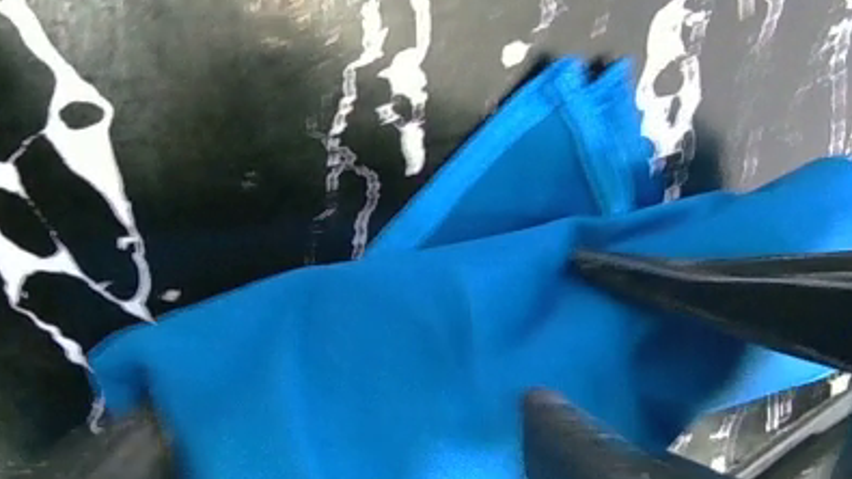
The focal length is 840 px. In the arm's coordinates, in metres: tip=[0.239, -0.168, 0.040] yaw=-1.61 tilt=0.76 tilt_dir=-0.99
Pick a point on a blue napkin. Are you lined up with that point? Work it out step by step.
Blue napkin: at (337, 400)
Spot straight below the gripper: (349, 398)
Error right in the picture ≈ -0.002 m
Error up in the picture ≈ -0.001 m
Picture right, in the arm's axes = (cos(yaw), sin(yaw)) = (cos(-1.61), sin(-1.61)) = (-0.039, -0.999)
Picture up, in the arm's axes = (-sin(yaw), cos(yaw)) = (0.999, -0.039)
Move = error right * picture right + error up * picture up = -0.002 * (-0.039, -0.999) + (-0.001) * (0.999, -0.039) = (-0.001, 0.002) m
Target = tip + move = (0.239, -0.168) + (-0.001, 0.002) = (0.238, -0.166) m
Distance to move = sqrt((-0.001)^2 + 0.002^2) = 0.002 m
Lined up (within 0.02 m)? 0.002 < 0.02, so yes
